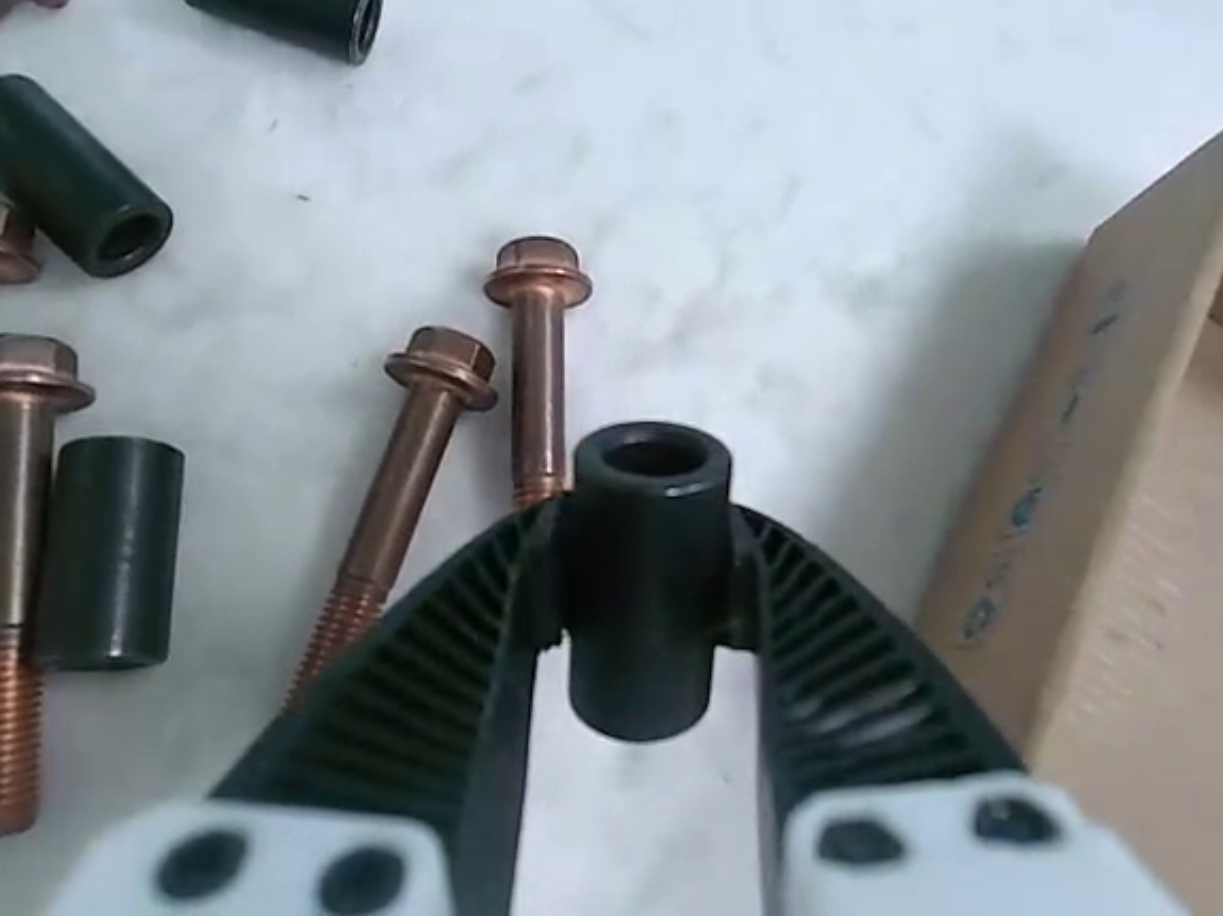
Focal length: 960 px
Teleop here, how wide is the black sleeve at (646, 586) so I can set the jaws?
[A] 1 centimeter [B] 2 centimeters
[B] 2 centimeters
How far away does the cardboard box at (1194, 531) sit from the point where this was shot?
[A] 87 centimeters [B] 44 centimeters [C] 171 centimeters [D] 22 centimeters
[D] 22 centimeters
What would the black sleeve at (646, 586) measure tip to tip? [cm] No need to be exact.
4 centimeters.
